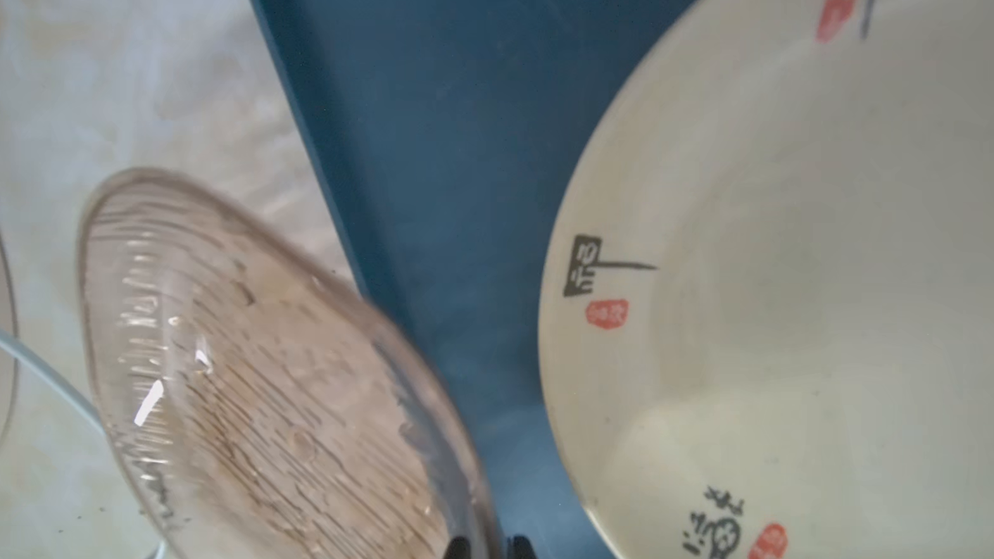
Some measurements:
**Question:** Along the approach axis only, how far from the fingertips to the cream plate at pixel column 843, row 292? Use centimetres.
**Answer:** 1.6 cm

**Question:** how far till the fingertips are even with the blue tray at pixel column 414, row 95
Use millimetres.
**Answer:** 53 mm

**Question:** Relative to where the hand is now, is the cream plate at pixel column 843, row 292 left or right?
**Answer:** Right

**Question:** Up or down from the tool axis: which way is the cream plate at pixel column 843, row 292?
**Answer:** Up

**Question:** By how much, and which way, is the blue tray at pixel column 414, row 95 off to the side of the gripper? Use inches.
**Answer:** Left: 0.8 in

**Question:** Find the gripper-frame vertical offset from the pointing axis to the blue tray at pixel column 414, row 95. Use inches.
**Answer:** Up: 3.2 in

